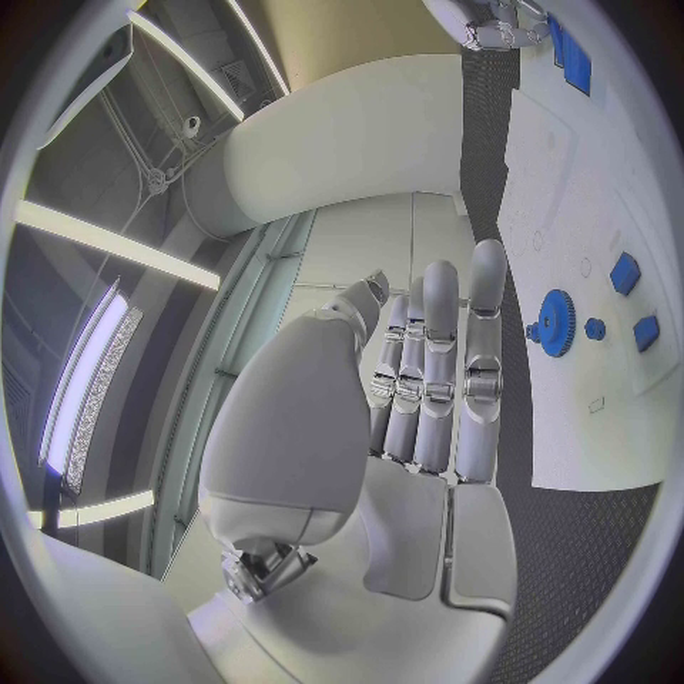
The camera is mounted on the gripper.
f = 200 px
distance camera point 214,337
The camera is 1.61 meters from point 214,337.
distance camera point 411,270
The camera is 1.20 meters from point 411,270.
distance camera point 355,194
The camera is 1.11 meters from point 355,194.
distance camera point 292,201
The camera is 1.24 meters from point 292,201.
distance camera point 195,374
The camera is 1.48 meters from point 195,374.
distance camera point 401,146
The camera is 0.81 meters from point 401,146.
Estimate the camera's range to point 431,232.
Roughly 1.24 meters.
